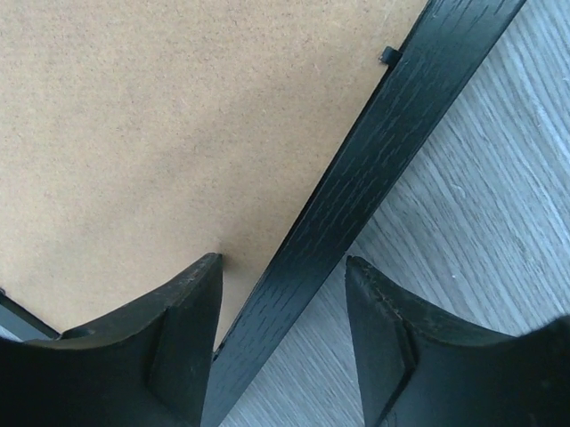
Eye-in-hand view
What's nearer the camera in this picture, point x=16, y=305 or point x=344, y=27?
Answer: point x=344, y=27
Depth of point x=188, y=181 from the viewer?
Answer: 140 mm
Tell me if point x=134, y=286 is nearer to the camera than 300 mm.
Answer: yes
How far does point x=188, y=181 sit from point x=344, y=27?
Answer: 73 mm
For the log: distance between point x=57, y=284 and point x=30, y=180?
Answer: 54 mm
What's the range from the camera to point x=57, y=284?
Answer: 189 mm
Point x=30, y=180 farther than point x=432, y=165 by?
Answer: 37 mm
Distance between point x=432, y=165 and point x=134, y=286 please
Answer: 134 mm
